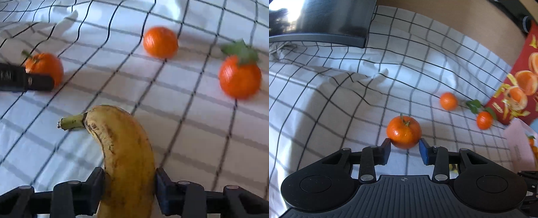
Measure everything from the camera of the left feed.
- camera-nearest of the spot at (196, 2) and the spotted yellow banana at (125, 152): The spotted yellow banana at (125, 152).
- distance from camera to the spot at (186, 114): 21.4 cm.
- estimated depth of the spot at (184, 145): 19.1 cm.
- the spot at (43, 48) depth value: 30.5 cm.
